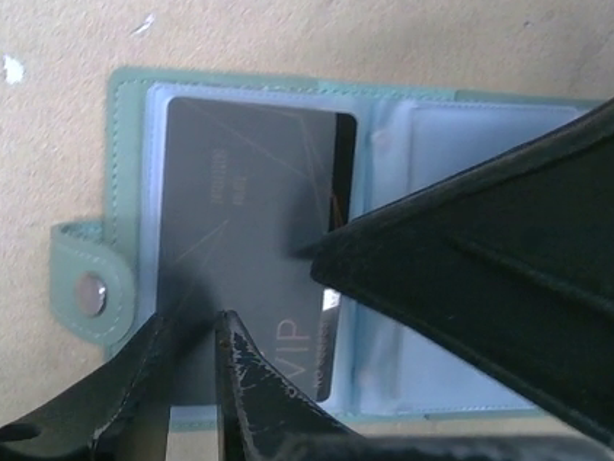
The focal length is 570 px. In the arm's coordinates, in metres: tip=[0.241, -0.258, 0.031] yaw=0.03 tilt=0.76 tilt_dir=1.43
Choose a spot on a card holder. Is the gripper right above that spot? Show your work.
Card holder: at (128, 166)
Going straight down, the gripper lands at: (190, 315)
Offset right in the picture ≈ -0.017 m
Offset up in the picture ≈ 0.042 m
Picture right, in the arm's axes = (cos(yaw), sin(yaw)) = (cos(0.03), sin(0.03)) = (1.000, 0.030)
Picture up, in the arm's axes = (-sin(yaw), cos(yaw)) = (-0.030, 1.000)
Move = offset right × picture right + offset up × picture up = -0.017 × (1.000, 0.030) + 0.042 × (-0.030, 1.000) = (-0.018, 0.041) m
New position = tip + move = (0.241, -0.258) + (-0.018, 0.041) = (0.223, -0.217) m
Length of the move = √((-0.018)² + 0.041²) = 0.045 m
Lined up (within 0.02 m)? 0.045 ≥ 0.02, so no
